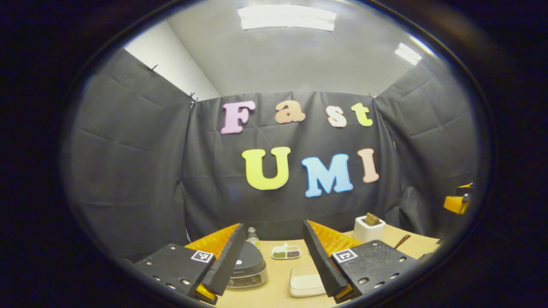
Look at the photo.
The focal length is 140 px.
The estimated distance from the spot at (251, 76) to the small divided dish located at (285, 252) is 313.3 cm.
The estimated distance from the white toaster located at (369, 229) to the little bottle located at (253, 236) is 63.6 cm.
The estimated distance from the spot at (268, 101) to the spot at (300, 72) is 171.8 cm.
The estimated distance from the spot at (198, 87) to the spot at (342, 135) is 257.8 cm.
